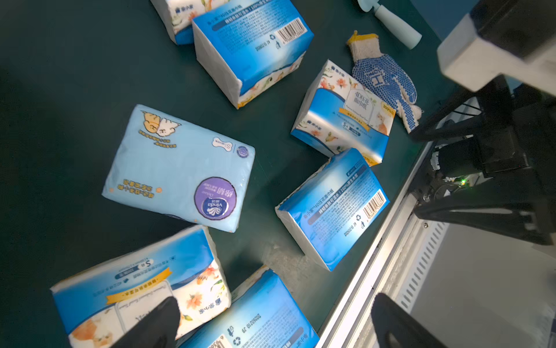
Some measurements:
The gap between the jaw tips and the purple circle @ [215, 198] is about 0.14 m.
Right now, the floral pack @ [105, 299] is 0.17 m from the gripper tips.
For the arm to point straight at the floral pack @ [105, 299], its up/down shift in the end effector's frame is 0.07 m down.
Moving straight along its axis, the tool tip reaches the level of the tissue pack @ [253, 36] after 0.23 m.
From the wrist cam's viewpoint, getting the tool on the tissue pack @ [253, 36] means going up.
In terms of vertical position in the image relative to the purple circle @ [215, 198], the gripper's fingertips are further down.
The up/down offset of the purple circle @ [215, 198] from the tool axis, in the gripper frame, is 0.02 m down.
